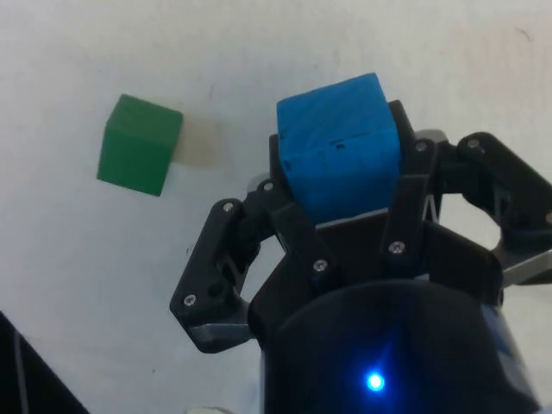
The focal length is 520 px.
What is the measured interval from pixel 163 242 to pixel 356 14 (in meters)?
0.28

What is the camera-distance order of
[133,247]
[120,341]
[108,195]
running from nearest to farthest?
1. [108,195]
2. [133,247]
3. [120,341]

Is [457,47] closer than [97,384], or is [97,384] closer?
[457,47]

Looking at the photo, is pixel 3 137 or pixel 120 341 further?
pixel 120 341

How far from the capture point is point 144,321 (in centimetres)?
58.7

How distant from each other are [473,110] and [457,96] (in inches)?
0.77

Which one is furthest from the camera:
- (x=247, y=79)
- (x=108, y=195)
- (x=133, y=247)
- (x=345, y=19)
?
(x=133, y=247)

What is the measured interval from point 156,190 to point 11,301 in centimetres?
27.8

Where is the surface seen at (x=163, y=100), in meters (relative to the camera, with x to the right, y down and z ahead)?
(-0.089, -0.091, 0.412)

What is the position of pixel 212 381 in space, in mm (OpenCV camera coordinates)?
(-81, 207, 658)

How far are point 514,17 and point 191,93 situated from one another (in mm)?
238

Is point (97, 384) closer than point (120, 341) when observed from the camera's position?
No

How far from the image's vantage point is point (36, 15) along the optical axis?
1.221 ft

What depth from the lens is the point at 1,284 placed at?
554 mm

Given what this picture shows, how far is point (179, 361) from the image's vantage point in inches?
24.94

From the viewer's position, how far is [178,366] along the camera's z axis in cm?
64.1

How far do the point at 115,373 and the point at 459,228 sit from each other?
44.4 centimetres

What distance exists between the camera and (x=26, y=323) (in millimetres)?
594

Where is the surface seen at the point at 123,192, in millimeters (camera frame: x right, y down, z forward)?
(-138, -21, 472)

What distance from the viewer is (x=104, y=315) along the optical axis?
22.91 inches

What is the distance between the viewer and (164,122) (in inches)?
15.73

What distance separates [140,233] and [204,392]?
275 mm

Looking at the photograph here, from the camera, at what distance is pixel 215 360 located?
63.0 centimetres
